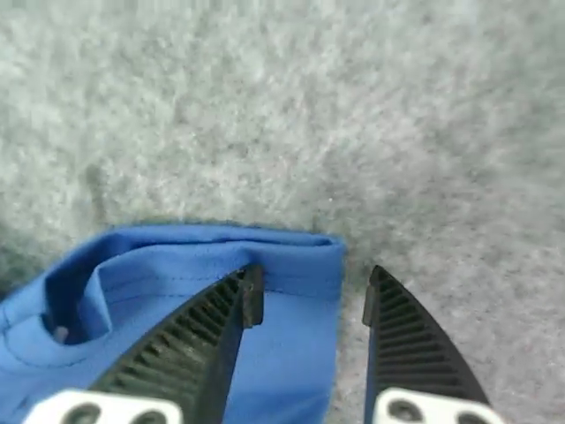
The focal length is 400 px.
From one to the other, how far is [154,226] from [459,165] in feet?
0.286

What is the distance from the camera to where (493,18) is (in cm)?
9.2

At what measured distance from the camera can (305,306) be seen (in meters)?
0.124

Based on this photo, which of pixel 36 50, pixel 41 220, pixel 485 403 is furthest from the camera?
pixel 41 220

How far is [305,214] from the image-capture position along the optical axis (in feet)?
0.381

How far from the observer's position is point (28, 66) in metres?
0.100

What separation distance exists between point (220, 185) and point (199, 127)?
0.017 meters

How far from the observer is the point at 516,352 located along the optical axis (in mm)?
137

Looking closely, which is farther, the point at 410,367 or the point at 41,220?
the point at 41,220

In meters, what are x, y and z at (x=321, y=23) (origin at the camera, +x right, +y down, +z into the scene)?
(0.007, -0.044, 0.094)

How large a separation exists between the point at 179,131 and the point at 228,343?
57mm

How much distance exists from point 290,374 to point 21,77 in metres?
0.118

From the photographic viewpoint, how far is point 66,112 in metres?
0.105

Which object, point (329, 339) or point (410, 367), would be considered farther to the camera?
point (329, 339)

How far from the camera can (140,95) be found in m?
0.102

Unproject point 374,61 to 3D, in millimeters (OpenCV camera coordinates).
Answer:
(20, -37, 97)

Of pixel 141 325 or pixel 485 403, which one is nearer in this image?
pixel 485 403

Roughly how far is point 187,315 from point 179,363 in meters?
0.015

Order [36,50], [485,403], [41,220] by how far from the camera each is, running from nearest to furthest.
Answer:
[485,403]
[36,50]
[41,220]

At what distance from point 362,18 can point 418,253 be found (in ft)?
0.222

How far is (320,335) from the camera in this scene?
5.09 inches

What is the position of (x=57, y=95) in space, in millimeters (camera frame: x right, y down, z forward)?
(-60, -30, 103)

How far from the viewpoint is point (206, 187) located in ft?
0.371
